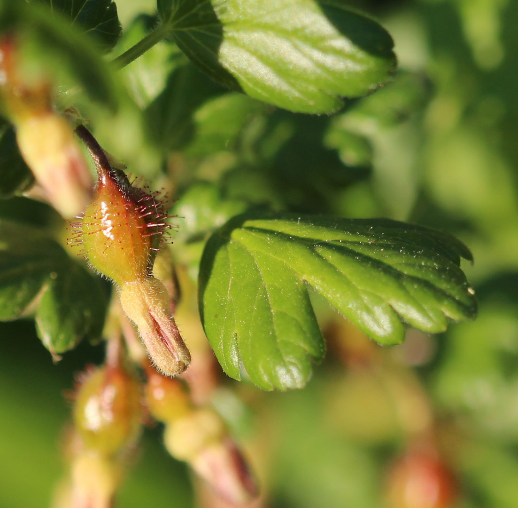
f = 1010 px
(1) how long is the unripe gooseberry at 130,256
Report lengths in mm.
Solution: 18 mm
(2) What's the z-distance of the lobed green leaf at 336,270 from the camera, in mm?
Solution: 68 mm
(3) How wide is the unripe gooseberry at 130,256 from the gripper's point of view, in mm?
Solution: 5 mm
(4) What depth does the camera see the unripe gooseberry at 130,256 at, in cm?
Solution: 7 cm
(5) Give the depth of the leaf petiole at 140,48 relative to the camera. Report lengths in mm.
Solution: 72 mm
